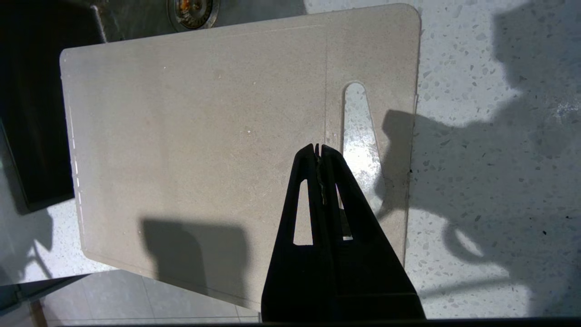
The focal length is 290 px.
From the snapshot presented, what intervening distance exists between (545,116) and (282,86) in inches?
6.46

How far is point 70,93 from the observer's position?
1.074 feet

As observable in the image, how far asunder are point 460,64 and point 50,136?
586mm

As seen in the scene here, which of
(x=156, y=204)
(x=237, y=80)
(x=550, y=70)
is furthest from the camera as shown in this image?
(x=156, y=204)

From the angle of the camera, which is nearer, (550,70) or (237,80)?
(550,70)

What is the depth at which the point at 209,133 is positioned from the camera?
0.256 m

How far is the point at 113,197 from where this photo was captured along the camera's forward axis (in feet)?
1.055

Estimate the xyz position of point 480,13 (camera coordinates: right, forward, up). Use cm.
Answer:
(10.9, 16.7, 8.7)

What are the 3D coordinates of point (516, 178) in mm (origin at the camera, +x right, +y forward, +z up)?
(133, 172, -8)

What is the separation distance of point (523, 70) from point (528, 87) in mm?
10

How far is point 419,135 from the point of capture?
7.48 inches

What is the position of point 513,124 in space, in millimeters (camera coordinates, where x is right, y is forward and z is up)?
(129, 170, 24)

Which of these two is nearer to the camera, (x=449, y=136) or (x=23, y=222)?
(x=449, y=136)

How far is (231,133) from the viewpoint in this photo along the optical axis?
9.71 inches

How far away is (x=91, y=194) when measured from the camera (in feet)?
1.103

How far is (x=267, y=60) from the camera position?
0.730 feet

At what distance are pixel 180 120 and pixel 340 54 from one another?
0.509 feet

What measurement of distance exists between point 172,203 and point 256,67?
0.157 m

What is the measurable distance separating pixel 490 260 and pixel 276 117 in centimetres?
17.2

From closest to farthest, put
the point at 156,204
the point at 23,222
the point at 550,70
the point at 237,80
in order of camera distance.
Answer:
the point at 550,70, the point at 237,80, the point at 156,204, the point at 23,222

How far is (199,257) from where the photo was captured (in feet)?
0.932

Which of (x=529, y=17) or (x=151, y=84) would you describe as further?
(x=151, y=84)

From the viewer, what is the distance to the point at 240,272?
0.873ft
